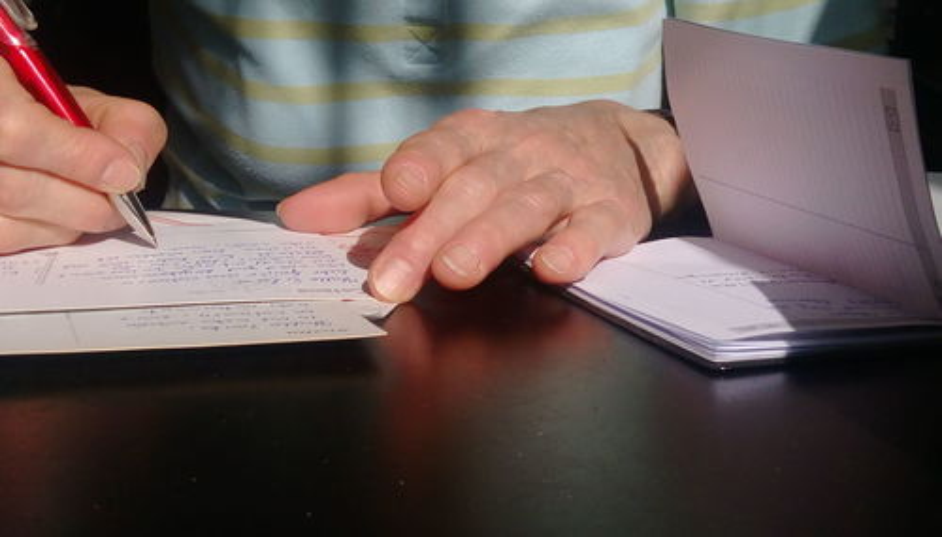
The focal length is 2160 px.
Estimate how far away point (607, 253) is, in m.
0.739
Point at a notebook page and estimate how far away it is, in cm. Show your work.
Pixel: (731, 291)
Edges: (577, 283), (916, 321)
Span in pixels = √((916 − 577)² + (321 − 283)²) = 341 px
Actual span ≈ 11.0 cm
Distance from the camera = focal length × actual span ÷ span in pixels = 2160 × 11.0 ÷ 341 = 69.7 cm
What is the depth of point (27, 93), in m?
0.737
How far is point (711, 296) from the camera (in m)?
0.689
